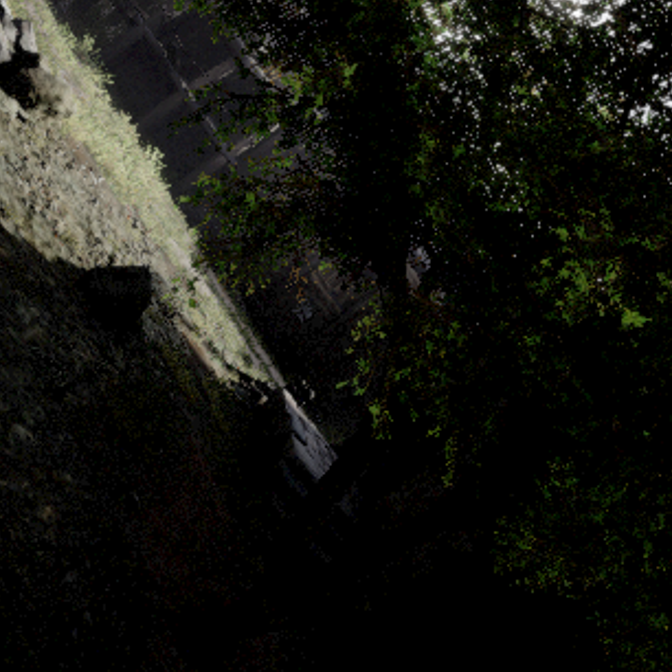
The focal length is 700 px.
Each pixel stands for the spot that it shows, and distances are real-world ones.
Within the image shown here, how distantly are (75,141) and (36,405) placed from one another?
907 cm

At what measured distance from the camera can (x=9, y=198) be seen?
1004cm

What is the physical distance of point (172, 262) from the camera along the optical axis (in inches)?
689

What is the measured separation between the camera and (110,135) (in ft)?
59.8

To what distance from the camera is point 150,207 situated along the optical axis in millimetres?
18293

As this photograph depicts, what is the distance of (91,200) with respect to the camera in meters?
13.6

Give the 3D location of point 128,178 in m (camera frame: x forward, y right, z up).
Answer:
(16.49, -4.95, 3.61)

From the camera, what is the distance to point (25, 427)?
7.10 m

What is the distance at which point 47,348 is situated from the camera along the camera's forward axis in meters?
8.55

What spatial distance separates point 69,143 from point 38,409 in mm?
8652

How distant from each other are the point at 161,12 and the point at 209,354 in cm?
1301

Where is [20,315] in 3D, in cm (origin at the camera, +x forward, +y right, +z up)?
(839, -394, 24)

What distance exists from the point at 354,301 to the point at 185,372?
15439 mm

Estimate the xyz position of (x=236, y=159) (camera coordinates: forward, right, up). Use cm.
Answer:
(2587, -376, 624)

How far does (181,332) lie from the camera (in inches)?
569

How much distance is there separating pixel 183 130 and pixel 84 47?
6204 millimetres

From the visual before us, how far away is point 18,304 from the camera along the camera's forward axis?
27.9ft
